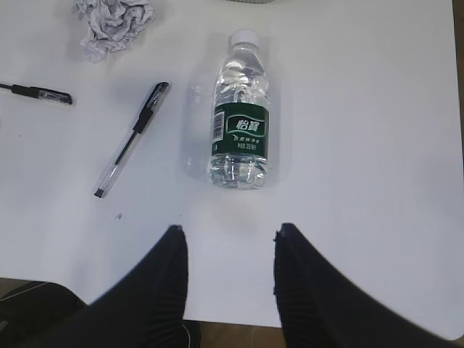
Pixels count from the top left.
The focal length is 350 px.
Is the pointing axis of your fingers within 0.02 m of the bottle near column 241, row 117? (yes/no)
No
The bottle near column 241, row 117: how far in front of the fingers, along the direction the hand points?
About 0.245 m
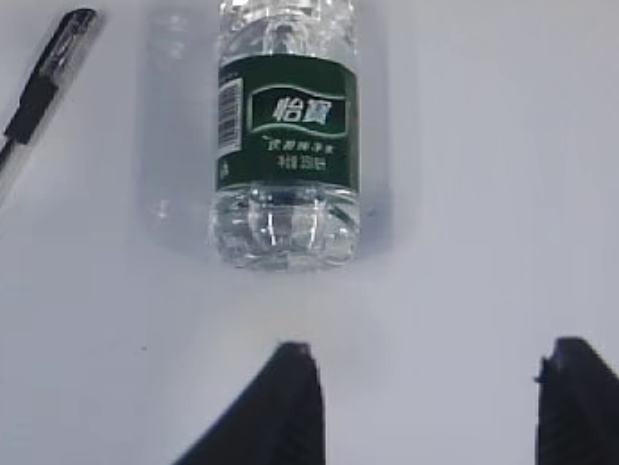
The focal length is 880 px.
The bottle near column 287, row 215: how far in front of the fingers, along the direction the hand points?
About 0.215 m
